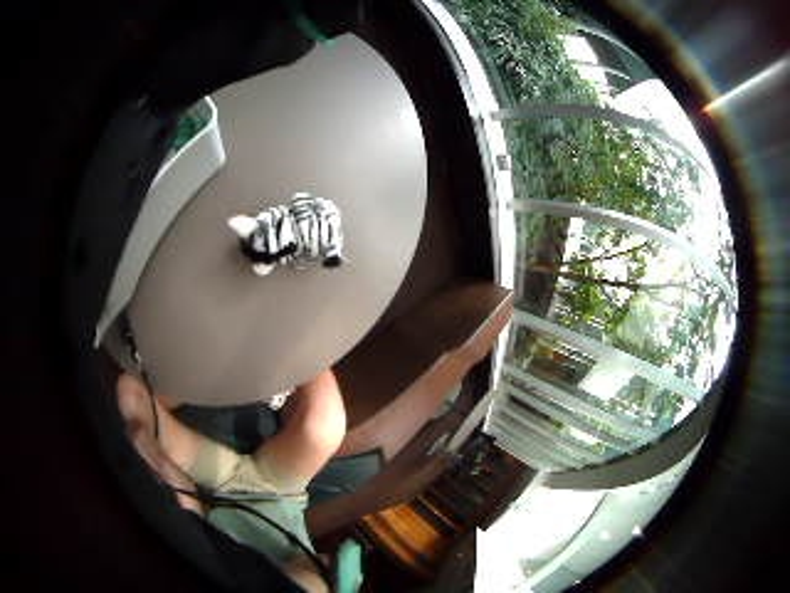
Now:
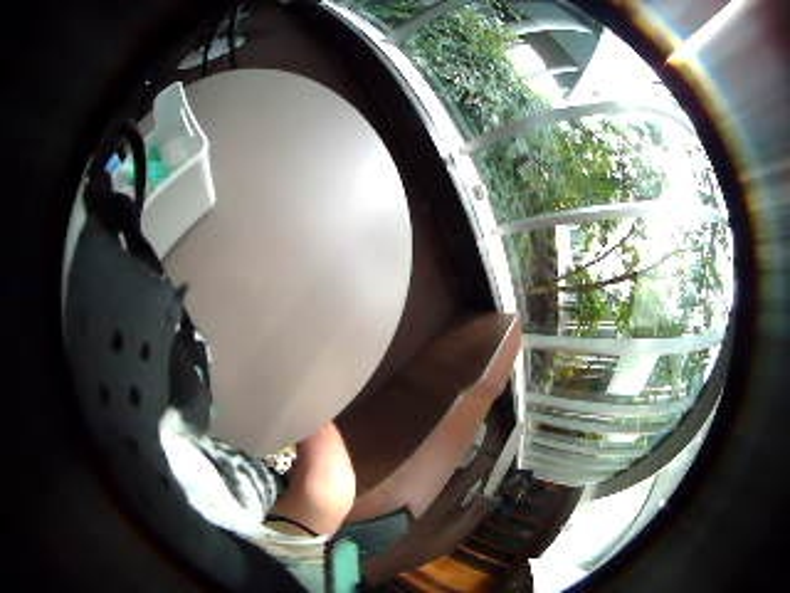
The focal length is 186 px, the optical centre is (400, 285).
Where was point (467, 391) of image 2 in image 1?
[451, 353]
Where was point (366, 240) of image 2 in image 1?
[380, 206]
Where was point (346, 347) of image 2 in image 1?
[350, 306]
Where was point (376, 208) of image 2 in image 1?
[395, 170]
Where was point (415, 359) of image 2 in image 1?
[409, 313]
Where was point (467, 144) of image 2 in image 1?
[501, 110]
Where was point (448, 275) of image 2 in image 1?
[454, 237]
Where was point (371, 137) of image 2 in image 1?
[399, 93]
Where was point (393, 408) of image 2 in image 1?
[382, 357]
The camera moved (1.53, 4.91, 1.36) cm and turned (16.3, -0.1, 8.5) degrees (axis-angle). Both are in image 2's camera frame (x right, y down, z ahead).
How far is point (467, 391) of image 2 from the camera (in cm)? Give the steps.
Match in image 1: (451, 353)
Lens distortion: too large to triangulate
Estimated depth ≈ 70.7 cm
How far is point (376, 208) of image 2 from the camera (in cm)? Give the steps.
Match in image 1: (395, 170)
Lens distortion: too large to triangulate
Estimated depth ≈ 41.3 cm
